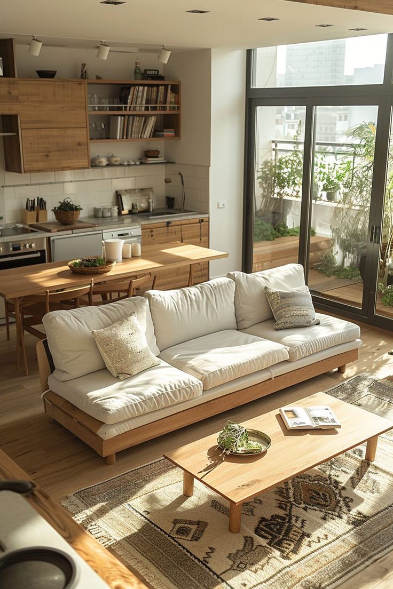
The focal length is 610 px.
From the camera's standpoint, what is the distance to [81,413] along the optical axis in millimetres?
4094

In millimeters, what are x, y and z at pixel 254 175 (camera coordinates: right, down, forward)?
(767, -1566, 8031)

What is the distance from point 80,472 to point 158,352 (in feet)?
3.88

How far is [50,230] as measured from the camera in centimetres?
673

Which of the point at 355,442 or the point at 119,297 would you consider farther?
the point at 119,297

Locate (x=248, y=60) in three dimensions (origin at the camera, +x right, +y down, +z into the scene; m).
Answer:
(0.66, -2.96, 7.72)

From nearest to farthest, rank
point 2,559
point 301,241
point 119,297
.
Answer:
point 2,559 < point 119,297 < point 301,241

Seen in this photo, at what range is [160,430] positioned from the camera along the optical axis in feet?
13.9

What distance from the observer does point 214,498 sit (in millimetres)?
3717

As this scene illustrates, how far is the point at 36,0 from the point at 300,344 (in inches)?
128

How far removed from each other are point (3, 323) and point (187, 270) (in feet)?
8.01

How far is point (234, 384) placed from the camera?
4629mm

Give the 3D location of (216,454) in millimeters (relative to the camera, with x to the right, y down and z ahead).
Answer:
(117, 935, 3566)

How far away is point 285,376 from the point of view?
503 cm

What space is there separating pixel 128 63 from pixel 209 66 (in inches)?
42.5

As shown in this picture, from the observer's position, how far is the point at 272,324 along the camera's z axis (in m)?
5.49

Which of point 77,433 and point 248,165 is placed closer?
point 77,433

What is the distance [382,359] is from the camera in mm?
5895

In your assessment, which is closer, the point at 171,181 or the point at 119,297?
the point at 119,297

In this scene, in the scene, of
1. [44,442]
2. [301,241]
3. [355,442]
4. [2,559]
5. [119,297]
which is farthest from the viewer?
[301,241]

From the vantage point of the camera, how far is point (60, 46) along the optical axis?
7.09m

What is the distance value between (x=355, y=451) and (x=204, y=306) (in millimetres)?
1723

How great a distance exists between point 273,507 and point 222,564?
23.1 inches
